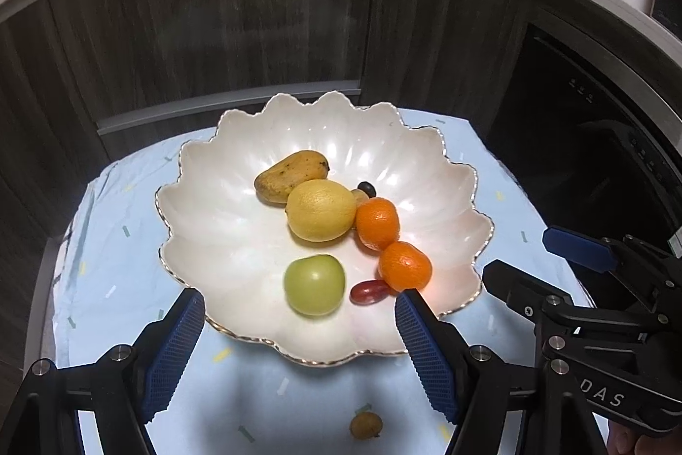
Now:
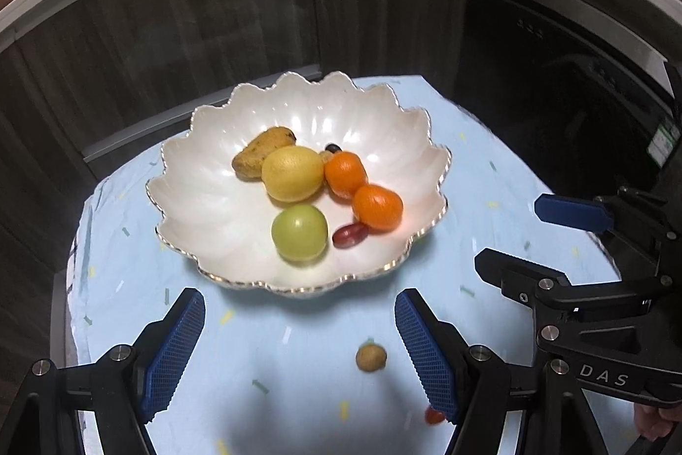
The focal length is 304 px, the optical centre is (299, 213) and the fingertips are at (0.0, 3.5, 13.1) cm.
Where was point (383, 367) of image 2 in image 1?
[376, 437]
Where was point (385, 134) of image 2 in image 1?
[425, 183]
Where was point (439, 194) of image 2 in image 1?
[474, 270]
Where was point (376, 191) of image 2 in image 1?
[409, 252]
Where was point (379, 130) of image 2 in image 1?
[419, 176]
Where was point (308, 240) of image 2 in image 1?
[323, 298]
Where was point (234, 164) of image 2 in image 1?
[258, 184]
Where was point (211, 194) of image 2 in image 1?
[226, 211]
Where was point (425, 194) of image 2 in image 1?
[459, 263]
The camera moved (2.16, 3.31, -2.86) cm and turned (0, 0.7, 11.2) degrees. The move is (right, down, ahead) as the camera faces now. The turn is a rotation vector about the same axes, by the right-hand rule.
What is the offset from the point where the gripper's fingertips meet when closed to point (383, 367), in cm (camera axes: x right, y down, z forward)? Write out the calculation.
In image 1: (376, 437)
Lens distortion: too large to triangulate
Estimated depth ≈ 20.5 cm
Right of the camera ≈ 6.4 cm
Down from the camera ≈ 11.8 cm
Offset = (right, down, depth) - fingertips = (6.4, 11.8, 20.5) - (0.0, 3.5, 13.1) = (6.4, 8.3, 7.4) cm
Between the fingers? no
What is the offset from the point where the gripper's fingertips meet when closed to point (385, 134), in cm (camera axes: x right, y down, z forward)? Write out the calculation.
In image 1: (425, 183)
Lens distortion: too large to triangulate
Estimated depth ≈ 32.3 cm
Right of the camera ≈ 9.7 cm
Down from the camera ≈ -8.7 cm
Offset = (right, down, depth) - fingertips = (9.7, -8.7, 32.3) - (0.0, 3.5, 13.1) = (9.7, -12.2, 19.2) cm
Between the fingers? no
